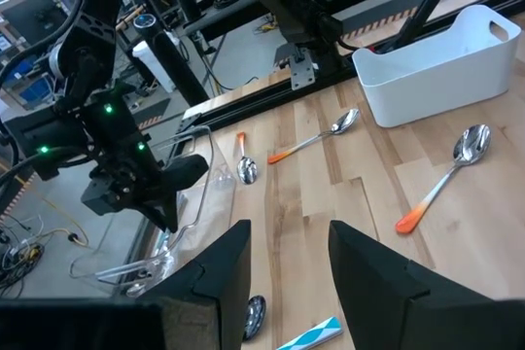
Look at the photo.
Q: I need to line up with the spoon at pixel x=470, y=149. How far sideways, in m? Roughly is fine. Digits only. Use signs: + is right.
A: +0.24
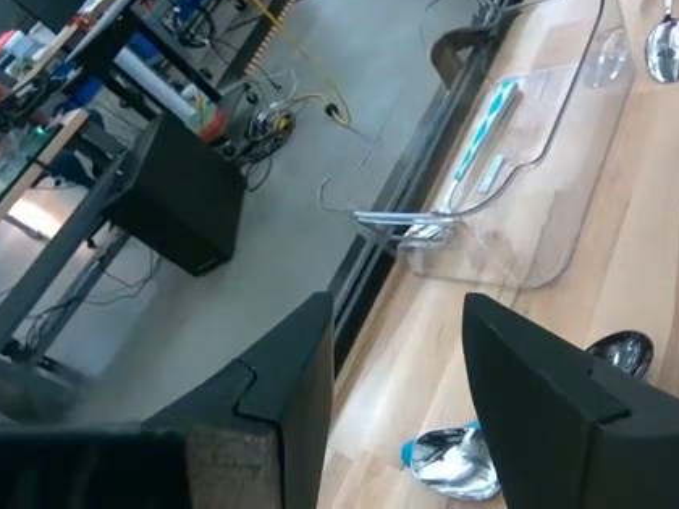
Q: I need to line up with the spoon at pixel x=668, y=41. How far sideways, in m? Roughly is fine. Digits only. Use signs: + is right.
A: +0.24
